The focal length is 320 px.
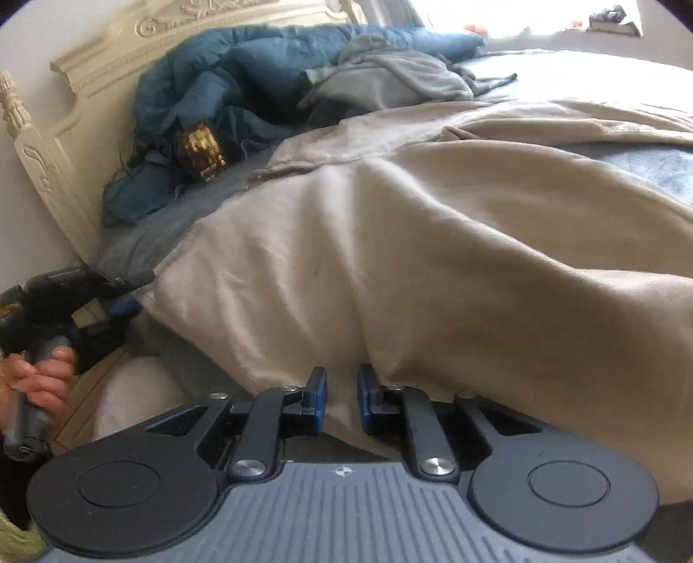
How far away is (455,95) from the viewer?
401 mm

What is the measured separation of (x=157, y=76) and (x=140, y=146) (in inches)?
9.61

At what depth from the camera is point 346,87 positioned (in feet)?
1.68

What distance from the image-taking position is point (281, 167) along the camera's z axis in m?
0.36

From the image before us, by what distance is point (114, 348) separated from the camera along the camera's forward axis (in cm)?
26.2

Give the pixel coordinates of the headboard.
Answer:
(87,65)

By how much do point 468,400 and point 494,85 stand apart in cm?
62.9

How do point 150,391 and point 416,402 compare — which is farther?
point 150,391

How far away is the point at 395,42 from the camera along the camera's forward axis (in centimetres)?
79.7

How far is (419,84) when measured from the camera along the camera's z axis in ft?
1.57

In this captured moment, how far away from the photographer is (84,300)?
0.22 metres

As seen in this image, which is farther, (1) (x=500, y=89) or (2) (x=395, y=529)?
(1) (x=500, y=89)

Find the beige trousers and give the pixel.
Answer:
(433,259)

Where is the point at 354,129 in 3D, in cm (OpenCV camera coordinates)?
(1.1, -23.2, 40.1)

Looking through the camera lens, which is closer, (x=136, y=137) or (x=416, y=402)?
(x=416, y=402)

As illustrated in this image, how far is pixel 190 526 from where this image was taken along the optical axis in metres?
0.04

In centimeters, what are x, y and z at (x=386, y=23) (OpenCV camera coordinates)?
(25.5, -173.5, 147.1)

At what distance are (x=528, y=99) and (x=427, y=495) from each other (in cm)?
52.8

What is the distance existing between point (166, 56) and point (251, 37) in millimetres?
296

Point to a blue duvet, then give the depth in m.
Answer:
(259, 78), 0.639 m
